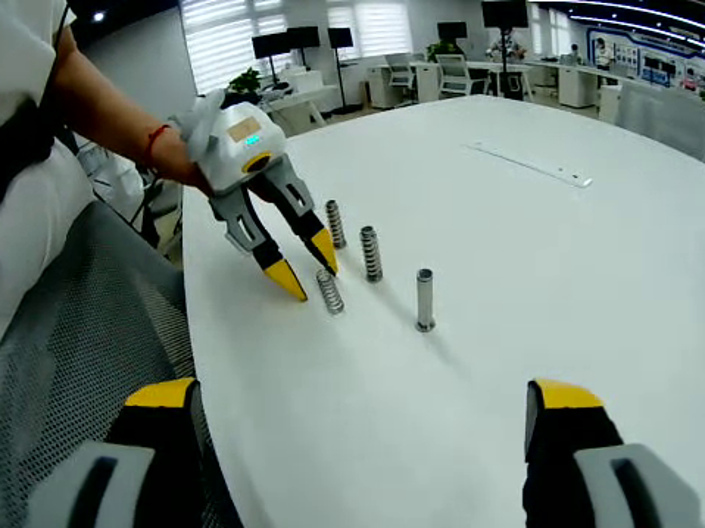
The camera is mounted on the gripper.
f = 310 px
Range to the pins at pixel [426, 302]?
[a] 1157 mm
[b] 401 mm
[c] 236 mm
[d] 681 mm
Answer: c
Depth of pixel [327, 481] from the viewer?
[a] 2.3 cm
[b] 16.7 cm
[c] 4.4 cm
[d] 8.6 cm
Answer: b
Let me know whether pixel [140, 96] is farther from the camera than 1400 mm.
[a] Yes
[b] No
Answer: a
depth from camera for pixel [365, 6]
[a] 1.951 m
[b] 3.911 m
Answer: b
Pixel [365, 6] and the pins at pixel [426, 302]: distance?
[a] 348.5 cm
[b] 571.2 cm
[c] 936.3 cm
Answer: b
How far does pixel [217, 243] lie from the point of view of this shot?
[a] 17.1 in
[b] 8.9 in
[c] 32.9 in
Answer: a
